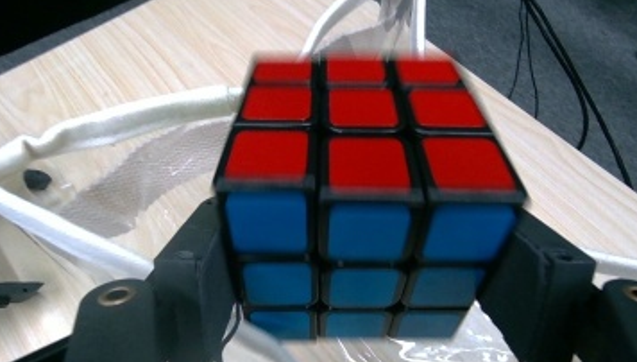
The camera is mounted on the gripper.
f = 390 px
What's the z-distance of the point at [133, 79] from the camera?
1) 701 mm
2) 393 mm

2)

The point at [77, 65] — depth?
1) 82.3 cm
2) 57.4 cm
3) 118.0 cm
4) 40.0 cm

4)

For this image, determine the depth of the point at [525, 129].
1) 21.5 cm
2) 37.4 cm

2)

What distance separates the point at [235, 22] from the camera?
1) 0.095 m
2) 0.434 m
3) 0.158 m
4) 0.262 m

2)

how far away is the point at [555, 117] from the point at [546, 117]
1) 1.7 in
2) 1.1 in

2)

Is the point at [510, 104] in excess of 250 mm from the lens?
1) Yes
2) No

1)

